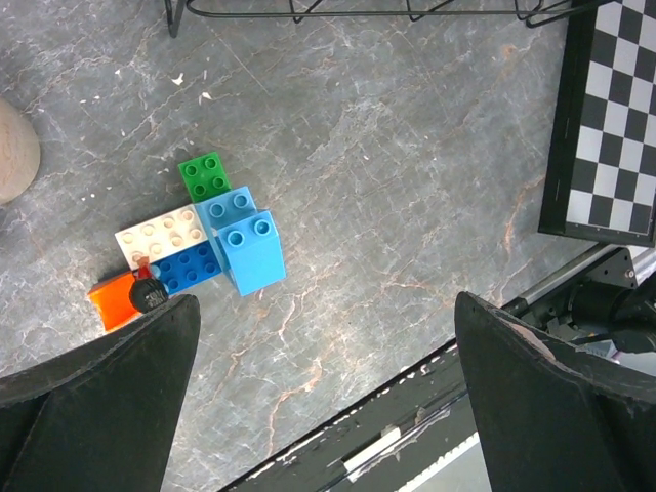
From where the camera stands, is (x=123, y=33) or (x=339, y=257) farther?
(x=339, y=257)

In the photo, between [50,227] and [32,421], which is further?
[50,227]

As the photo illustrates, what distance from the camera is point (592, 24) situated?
482 millimetres

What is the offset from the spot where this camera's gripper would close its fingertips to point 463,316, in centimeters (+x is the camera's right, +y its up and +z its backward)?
(4.3, -0.3, 1.2)

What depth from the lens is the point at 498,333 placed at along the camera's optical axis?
10.9 centimetres

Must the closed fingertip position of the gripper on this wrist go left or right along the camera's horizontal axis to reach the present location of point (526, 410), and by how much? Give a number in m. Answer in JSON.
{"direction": "right", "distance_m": 0.043}

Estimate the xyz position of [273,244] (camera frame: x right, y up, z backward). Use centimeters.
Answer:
(-3.2, 0.1, -25.8)

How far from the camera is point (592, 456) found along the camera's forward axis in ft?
0.23

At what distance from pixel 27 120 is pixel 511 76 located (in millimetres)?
468

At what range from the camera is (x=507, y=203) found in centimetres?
50.6

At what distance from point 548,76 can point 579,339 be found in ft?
1.04

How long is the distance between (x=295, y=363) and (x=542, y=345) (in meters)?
0.36

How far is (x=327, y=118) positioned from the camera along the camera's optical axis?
41.9 centimetres

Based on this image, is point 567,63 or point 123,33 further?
point 567,63

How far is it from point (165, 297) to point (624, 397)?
0.954 feet

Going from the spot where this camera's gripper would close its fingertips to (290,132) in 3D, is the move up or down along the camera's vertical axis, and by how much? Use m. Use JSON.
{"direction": "up", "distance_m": 0.123}

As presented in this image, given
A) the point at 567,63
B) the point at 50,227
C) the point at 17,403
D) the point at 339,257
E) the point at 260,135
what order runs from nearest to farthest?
the point at 17,403
the point at 50,227
the point at 260,135
the point at 339,257
the point at 567,63

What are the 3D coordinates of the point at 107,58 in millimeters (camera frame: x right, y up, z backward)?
(-175, 148, -350)

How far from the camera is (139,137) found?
364 millimetres

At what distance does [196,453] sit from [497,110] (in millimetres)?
469

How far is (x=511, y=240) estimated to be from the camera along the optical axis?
1.686 feet

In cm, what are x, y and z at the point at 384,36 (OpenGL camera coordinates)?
(5.6, 20.5, -43.3)

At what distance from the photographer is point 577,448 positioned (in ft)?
0.24

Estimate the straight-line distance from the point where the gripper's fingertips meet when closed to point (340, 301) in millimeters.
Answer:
297

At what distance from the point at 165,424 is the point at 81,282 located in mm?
288

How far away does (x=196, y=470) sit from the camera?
0.41 meters

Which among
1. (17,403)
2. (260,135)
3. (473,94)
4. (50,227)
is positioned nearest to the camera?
(17,403)
